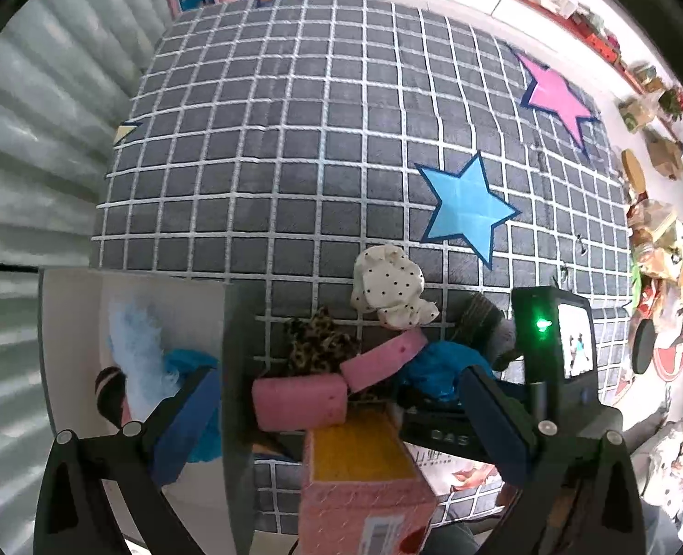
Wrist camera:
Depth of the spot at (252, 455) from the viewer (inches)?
Depth: 9.5in.
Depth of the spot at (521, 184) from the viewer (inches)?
Depth: 11.4in.
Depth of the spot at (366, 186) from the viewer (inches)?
Depth: 10.7in.
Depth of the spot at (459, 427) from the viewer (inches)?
Depth: 5.9in.
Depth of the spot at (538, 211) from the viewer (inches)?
Depth: 11.4in.
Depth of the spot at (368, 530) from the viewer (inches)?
Depth: 4.3in.
